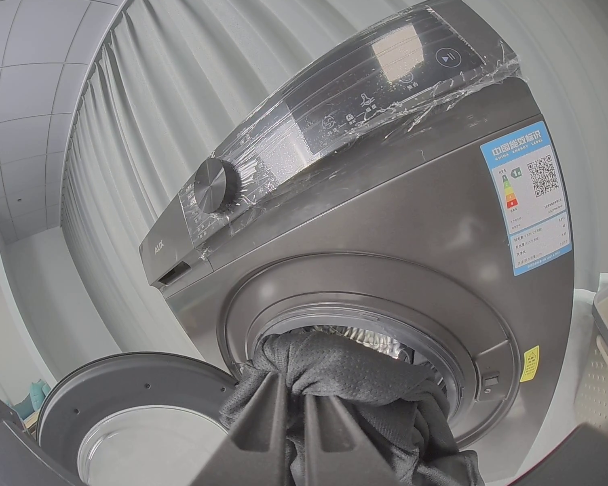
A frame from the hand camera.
Measure how much further back the spot at [221, 257] is relative to the spot at [455, 134]. In mm, please. Answer in JSON.

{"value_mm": 128}

Work out how much farther the spot at [319, 242] lies from the camera than the spot at [461, 173] does. In mm, please. Answer in JSON.

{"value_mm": 64}

What depth does the camera see the spot at [425, 118] at (mm)? Answer in JSON.

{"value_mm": 131}

camera to the spot at [237, 354] distance pls
In mm, please. Answer in JSON.

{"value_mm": 337}

What is the depth value of the spot at [115, 315] (mm)? Answer in JSON.

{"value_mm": 1972}

Please give distance of the spot at [461, 173] from the spot at [455, 134]. In mm, please. Answer in JSON.

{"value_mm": 29}

